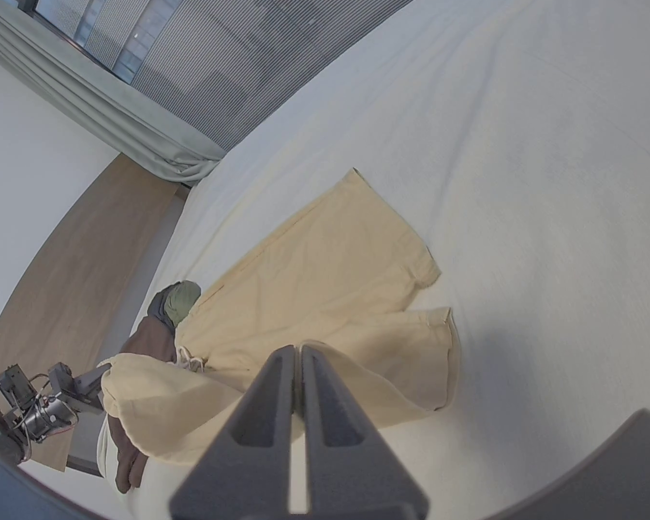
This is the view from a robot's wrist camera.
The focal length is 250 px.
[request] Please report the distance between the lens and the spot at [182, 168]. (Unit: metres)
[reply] Approx. 1.168 metres.
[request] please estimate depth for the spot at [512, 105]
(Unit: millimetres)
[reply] Approx. 223 millimetres.
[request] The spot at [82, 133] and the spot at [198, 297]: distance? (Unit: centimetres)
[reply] Approx. 129.0 centimetres.
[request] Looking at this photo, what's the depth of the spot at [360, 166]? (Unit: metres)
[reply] Approx. 0.369 metres.
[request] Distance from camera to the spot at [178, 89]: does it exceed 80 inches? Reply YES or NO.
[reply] NO.
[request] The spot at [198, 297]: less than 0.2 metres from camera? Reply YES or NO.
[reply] NO.
